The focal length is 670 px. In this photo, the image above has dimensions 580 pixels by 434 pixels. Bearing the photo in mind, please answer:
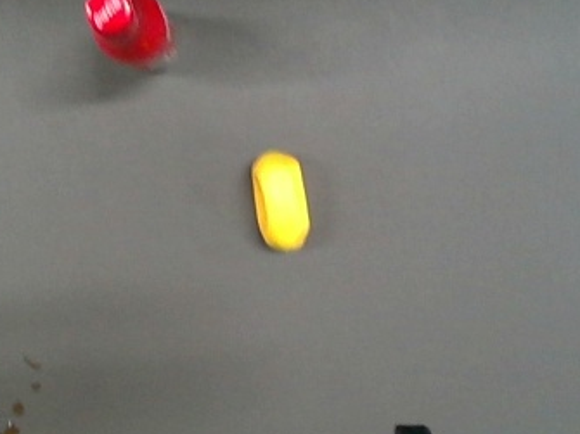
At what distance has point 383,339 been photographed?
2.006 ft

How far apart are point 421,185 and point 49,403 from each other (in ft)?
1.271

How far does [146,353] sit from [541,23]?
0.446 metres

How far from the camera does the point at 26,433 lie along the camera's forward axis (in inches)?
23.41

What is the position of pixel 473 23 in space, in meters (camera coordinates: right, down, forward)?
(0.154, -0.164, 0.575)

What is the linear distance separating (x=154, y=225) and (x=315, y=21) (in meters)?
0.222

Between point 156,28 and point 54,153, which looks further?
point 54,153

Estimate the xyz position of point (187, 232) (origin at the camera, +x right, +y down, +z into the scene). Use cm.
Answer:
(-9.0, 1.4, 58.0)

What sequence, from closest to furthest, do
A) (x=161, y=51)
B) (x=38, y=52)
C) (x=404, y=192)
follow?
(x=161, y=51)
(x=38, y=52)
(x=404, y=192)

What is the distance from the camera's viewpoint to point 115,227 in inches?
22.57

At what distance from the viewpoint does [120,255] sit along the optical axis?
57.8 cm

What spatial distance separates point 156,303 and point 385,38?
0.302m

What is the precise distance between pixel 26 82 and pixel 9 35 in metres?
0.041

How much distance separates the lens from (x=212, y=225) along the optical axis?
1.905 feet

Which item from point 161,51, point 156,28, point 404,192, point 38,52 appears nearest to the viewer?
point 156,28

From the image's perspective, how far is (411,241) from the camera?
0.599m

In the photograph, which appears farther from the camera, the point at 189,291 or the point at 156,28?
the point at 189,291

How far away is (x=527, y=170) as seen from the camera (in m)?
0.599

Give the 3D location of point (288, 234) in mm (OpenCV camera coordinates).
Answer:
(-2, 14, 549)

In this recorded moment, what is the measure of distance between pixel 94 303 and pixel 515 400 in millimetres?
394

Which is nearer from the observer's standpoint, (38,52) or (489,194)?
(38,52)

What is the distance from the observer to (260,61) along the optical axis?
1.846ft

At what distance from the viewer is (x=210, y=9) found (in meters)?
0.552
